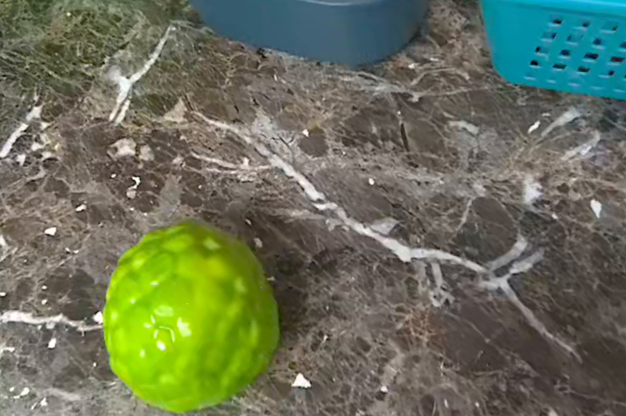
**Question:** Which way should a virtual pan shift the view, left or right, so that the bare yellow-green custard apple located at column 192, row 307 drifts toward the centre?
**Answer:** Left.

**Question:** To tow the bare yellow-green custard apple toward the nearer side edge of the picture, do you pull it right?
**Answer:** No.

